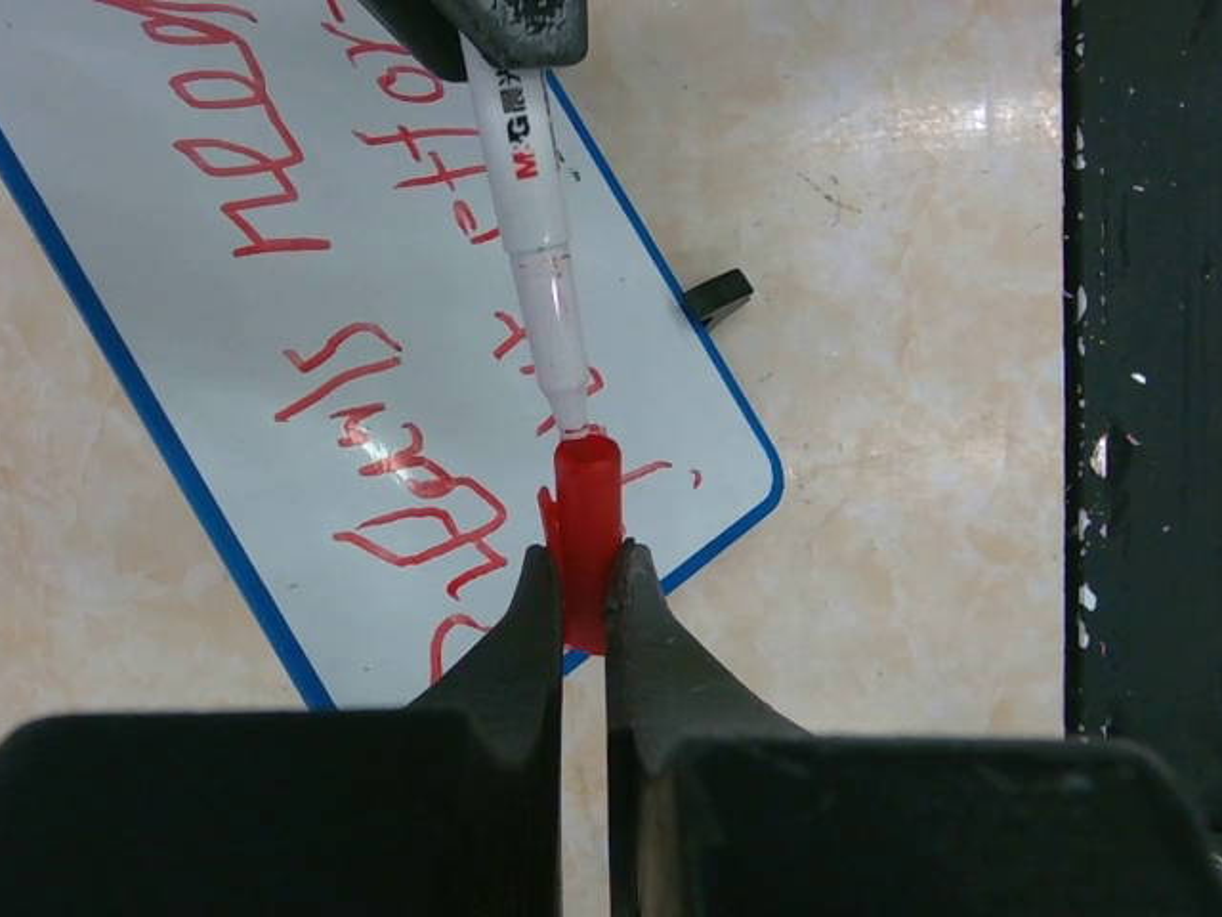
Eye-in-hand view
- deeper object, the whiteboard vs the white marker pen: whiteboard
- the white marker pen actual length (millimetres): 53
